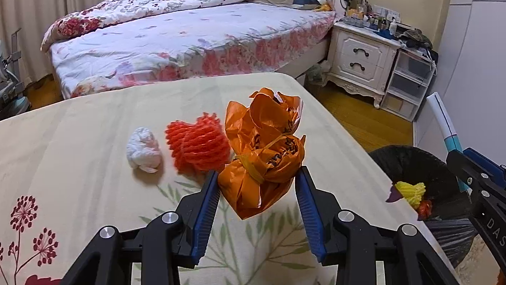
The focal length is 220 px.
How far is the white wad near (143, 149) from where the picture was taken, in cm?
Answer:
19.4 cm
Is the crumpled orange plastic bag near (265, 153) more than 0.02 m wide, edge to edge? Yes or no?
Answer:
yes
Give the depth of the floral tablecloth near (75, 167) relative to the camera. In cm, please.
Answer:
19.5 cm
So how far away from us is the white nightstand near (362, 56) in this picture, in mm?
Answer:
1470 mm
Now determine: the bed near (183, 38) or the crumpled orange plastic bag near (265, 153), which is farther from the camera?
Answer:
the bed
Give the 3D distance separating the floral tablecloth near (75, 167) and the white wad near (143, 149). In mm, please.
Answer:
113 mm
